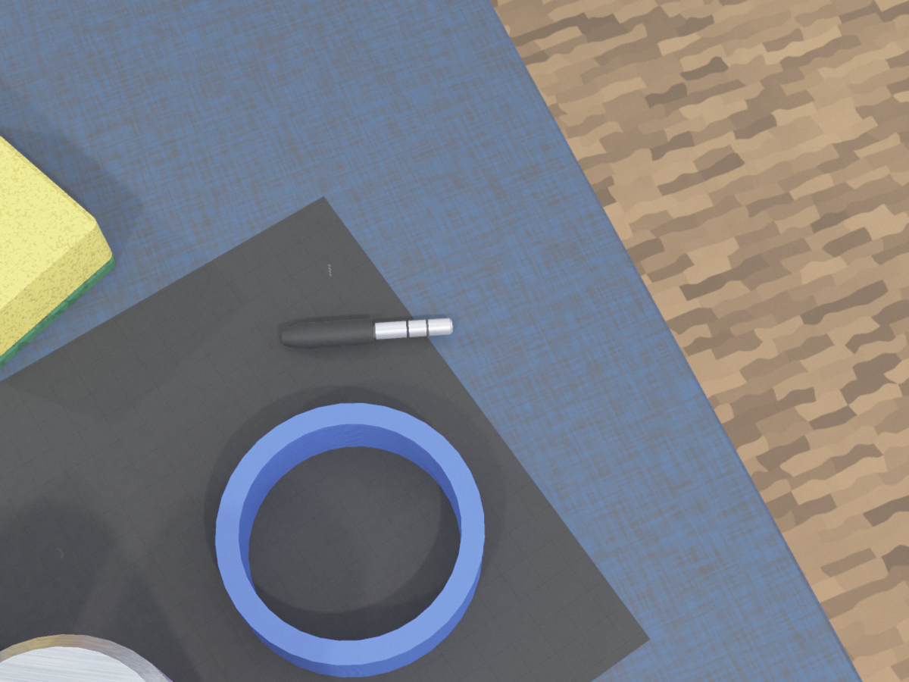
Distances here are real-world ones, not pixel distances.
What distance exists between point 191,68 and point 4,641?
0.801 feet

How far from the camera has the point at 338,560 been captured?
1.506 feet

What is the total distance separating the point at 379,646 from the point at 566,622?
7.0 cm

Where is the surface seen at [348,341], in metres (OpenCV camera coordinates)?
(-0.040, 0.000, 0.486)

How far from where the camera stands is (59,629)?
1.472 feet

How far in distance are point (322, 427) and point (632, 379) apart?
0.120 meters

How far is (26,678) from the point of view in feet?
1.096

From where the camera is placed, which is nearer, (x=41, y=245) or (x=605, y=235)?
(x=41, y=245)

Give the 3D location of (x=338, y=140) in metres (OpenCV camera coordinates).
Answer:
(-0.048, -0.082, 0.531)

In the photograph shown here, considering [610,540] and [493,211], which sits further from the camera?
[493,211]

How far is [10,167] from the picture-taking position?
19.05 inches

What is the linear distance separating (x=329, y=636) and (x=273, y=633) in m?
0.029

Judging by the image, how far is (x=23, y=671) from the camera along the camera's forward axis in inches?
13.18

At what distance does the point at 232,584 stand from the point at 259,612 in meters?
0.013

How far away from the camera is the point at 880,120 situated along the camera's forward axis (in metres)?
1.375

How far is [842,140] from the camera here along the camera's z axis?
1.364 meters

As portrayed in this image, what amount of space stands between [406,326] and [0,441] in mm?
156

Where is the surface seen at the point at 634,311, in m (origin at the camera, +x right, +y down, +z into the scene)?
(0.070, -0.012, 0.500)

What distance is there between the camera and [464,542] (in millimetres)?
438

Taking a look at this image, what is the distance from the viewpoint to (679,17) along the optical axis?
4.685ft

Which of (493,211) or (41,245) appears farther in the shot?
(493,211)
